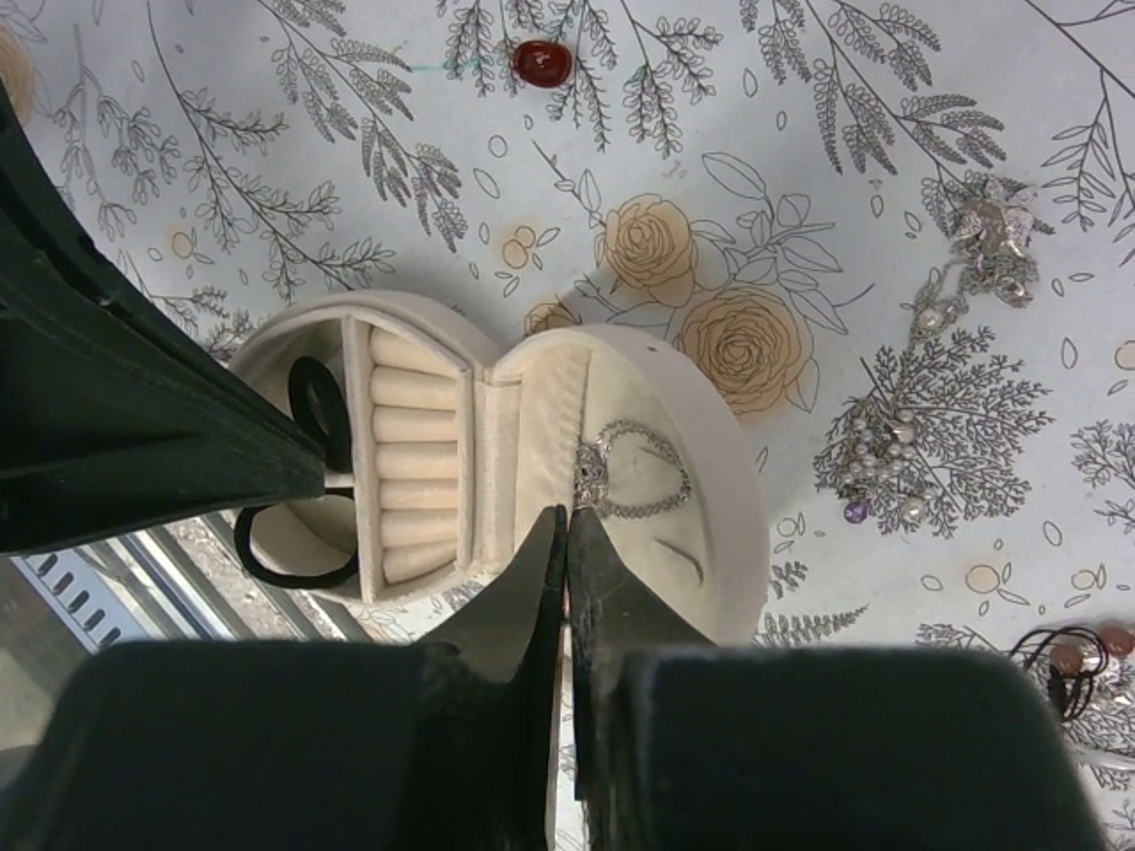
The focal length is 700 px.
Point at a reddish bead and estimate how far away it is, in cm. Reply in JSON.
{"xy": [541, 62], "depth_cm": 19.4}
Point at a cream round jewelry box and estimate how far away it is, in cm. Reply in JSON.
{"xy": [474, 435], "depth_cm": 21.0}
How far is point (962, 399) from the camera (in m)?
0.193
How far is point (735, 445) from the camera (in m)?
0.153
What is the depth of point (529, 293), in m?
0.220
